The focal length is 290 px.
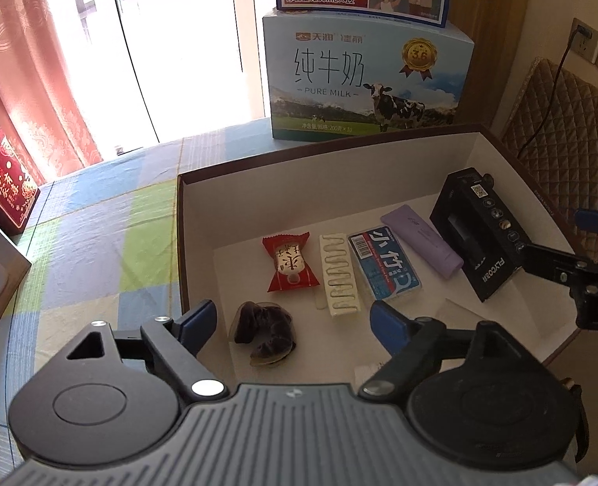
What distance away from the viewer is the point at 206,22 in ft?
3.415

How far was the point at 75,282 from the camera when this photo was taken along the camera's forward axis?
0.987 feet

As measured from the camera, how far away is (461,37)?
259 mm

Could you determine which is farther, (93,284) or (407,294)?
(93,284)

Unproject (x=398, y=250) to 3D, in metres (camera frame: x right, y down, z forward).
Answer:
(0.101, 0.008, 0.287)

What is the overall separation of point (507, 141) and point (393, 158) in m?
0.546

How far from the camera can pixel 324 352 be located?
0.262 metres

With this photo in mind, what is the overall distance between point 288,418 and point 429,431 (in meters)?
0.029

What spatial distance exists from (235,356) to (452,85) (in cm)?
41.9

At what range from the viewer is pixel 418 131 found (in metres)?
0.265

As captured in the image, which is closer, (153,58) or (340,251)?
(340,251)

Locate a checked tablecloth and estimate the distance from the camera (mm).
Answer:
(104, 235), 344 mm

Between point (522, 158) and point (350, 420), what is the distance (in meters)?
0.778

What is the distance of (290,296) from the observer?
0.964ft

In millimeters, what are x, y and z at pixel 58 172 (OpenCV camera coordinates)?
(-1251, -354, 1103)

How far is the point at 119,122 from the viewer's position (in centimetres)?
121.2

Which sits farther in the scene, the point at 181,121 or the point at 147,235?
the point at 181,121

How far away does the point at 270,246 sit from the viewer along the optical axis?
1.013 ft
